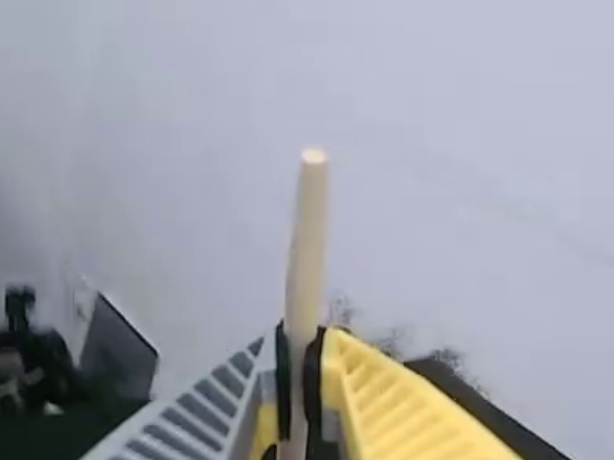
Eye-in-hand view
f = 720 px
In the depth comparison of the surface at (106, 212) and the surface at (358, 71), the closer one is the surface at (358, 71).
The surface at (361, 207) has a depth from the camera of 104.1 cm.
The camera's distance to the surface at (27, 29) comes out to 166.9 cm.
Out of the surface at (356, 54) and the surface at (10, 130), the one further from the camera is the surface at (10, 130).
